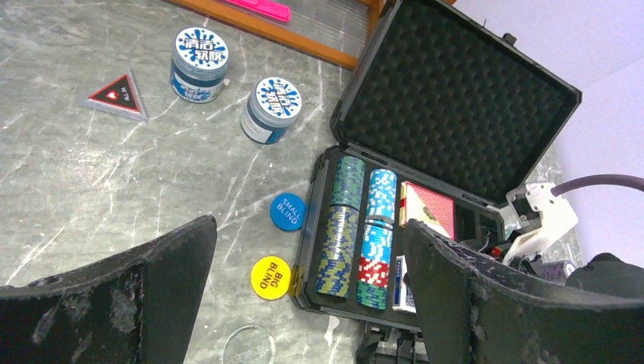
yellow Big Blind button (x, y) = column 271, row 277
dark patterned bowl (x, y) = not in view
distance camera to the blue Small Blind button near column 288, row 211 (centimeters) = 42.9
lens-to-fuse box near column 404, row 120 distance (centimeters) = can't see any fuse box
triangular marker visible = yes
